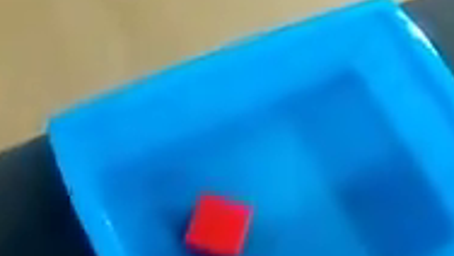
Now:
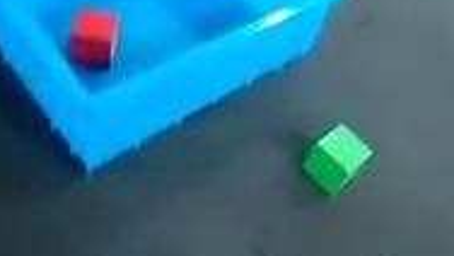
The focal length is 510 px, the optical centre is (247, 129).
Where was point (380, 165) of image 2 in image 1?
out of view
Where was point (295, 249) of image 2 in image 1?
out of view
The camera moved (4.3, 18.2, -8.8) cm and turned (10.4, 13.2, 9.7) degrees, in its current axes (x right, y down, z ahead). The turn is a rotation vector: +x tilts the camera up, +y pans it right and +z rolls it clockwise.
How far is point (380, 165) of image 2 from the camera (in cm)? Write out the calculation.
Same point in image 1: out of view, so can't triangulate
Estimated depth ~ 36.7 cm
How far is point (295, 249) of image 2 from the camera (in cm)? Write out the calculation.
Same point in image 1: out of view, so can't triangulate
Estimated depth ~ 30.4 cm
